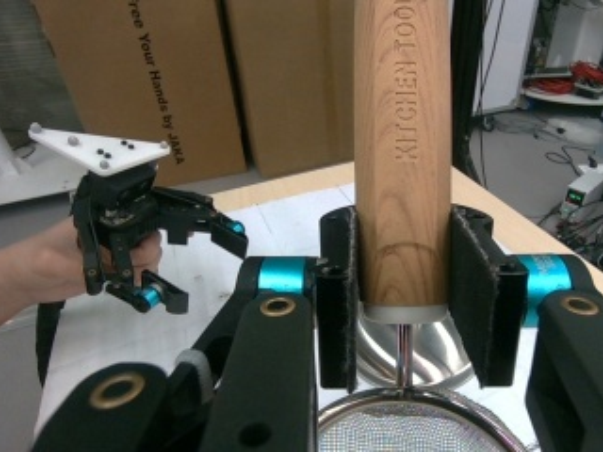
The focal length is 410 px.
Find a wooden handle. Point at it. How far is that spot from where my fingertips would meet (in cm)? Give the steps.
Where the fingertips would meet: at (391, 249), depth ≈ 11.2 cm
Wooden handle: at (402, 81), depth ≈ 9.5 cm
Forward = object depth - fingertip depth = 9.5 - 11.2 = -1.7 cm
Right of the fingertips ≈ 0.1 cm
Down from the fingertips ≈ -4.0 cm
Straight-line distance = √(forward² + right² + down²) = √((-1.7)² + 0.1² + (-4.0)²) = 4.3 cm
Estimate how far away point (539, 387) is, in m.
0.071
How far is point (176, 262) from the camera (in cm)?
50.7
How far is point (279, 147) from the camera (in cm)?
198.9
